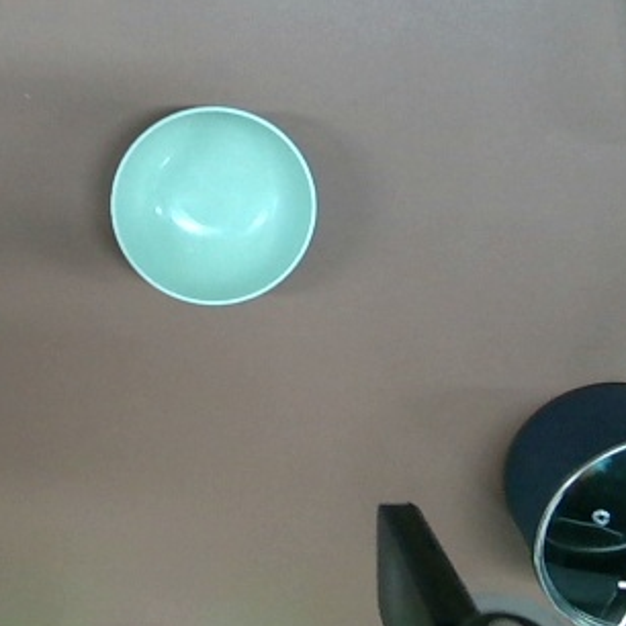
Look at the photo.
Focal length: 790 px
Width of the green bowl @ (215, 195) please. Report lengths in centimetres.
About 14.2 centimetres
